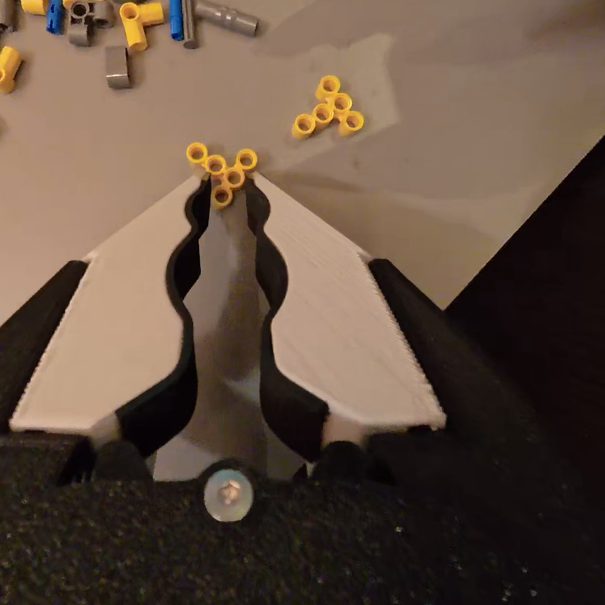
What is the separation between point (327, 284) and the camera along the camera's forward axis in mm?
92

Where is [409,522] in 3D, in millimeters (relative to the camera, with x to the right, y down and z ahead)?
(11, 24, 58)

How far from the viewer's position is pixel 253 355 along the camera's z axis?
0.158 meters

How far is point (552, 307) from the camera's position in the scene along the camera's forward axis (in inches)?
6.71

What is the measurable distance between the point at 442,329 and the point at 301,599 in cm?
5.1

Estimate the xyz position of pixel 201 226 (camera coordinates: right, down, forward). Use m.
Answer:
(-0.031, -0.023, 0.122)

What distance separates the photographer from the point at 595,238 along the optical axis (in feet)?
0.576

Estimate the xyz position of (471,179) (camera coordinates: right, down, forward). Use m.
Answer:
(0.062, -0.050, 0.171)

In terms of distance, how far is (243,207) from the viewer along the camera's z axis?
154mm

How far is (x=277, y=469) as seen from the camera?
16.2cm

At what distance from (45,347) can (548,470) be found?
0.078 metres

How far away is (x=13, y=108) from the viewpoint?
5.28 inches

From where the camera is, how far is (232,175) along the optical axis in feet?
0.489

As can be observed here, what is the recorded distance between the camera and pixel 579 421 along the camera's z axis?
0.512 ft
